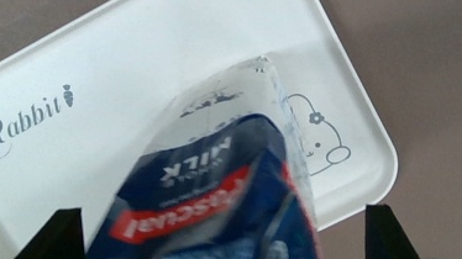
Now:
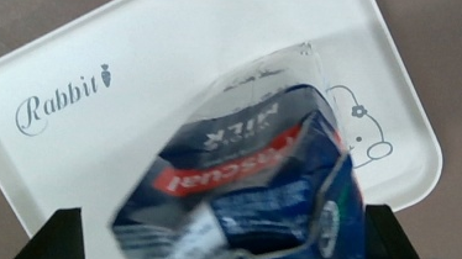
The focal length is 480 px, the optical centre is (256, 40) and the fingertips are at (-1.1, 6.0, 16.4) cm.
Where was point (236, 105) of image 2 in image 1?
[192, 134]
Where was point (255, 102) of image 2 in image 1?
[209, 133]
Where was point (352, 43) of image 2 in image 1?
[306, 53]
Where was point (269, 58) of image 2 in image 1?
[226, 76]
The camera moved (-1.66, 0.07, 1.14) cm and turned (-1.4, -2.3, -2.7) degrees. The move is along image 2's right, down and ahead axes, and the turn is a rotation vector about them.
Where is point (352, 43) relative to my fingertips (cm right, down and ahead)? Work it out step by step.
In image 1: (306, 53)
Lens distortion: small
Corrected for the turn = (306, 53) rotated by (1.4, 2.3, 2.7) degrees = (325, 44)
Parallax in x = 325 - 352 = -27 px
Pixels from centre = 325 - 256 = 69 px
Depth = (focal length * move right - pixels from centre * move ahead) / parallax = (480 * (-1.66) - 69 * 1.14) / (-27) = (-796.8 - 78.66) / (-27) = -875.46 / (-27) = 32.4 cm
Right of the camera = (x - centre x) * depth / focal length = (352 - 256) * 32.4 / 480 = 6.5 cm
Down from the camera = (y - centre y) * depth / focal length = (43 - 40) * 32.4 / 480 = 0.2 cm
Offset = (right, down, depth) - fingertips = (6.5, 0.2, 32.4) - (-1.1, 6.0, 16.4) = (7.6, -5.8, 16.0) cm
Between the fingers? no
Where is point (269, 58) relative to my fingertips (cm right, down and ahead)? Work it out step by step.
In image 1: (226, 76)
Lens distortion: small
Corrected for the turn = (226, 76) rotated by (1.4, 2.3, 2.7) degrees = (244, 63)
Parallax in x = 244 - 269 = -25 px
Pixels from centre = 244 - 256 = -12 px
Depth = (focal length * move right - pixels from centre * move ahead) / parallax = (480 * (-1.66) - (-12) * 1.14) / (-25) = (-796.8 - (-13.68)) / (-25) = -783.12 / (-25) = 31.3 cm
Right of the camera = (x - centre x) * depth / focal length = (269 - 256) * 31.3 / 480 = 0.8 cm
Down from the camera = (y - centre y) * depth / focal length = (58 - 40) * 31.3 / 480 = 1.2 cm
Offset = (right, down, depth) - fingertips = (0.8, 1.2, 31.3) - (-1.1, 6.0, 16.4) = (1.9, -4.8, 14.9) cm
Between the fingers? no
